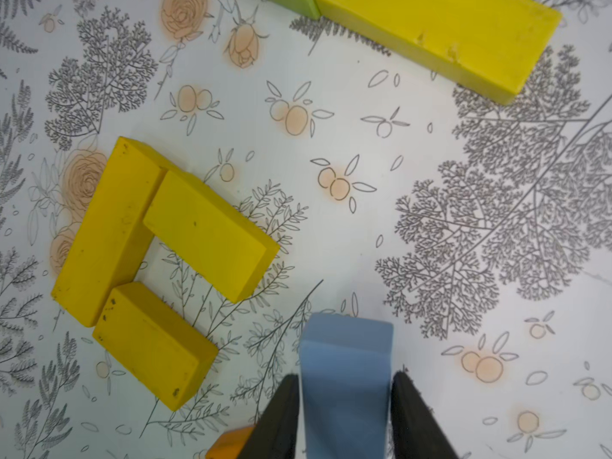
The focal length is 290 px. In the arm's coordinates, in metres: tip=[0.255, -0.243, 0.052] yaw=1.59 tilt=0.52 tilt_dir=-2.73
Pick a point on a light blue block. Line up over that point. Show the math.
Light blue block: at (345, 351)
Where the gripper would land: (340, 387)
Offset right in the picture ~ 0.004 m
Offset up in the picture ~ 0.017 m
Picture right, in the arm's axes = (cos(yaw), sin(yaw)) = (cos(1.59), sin(1.59)) = (-0.019, 1.000)
Picture up, in the arm's axes = (-sin(yaw), cos(yaw)) = (-1.000, -0.019)
Move = offset right * picture right + offset up * picture up = 0.004 * (-0.019, 1.000) + 0.017 * (-1.000, -0.019) = (-0.017, 0.004) m
Goal = tip + move = (0.255, -0.243) + (-0.017, 0.004) = (0.238, -0.239) m
Distance to move = sqrt((-0.017)**2 + 0.004**2) = 0.017 m
Lined up before the move (within 0.02 m)? 0.017 < 0.02, so yes
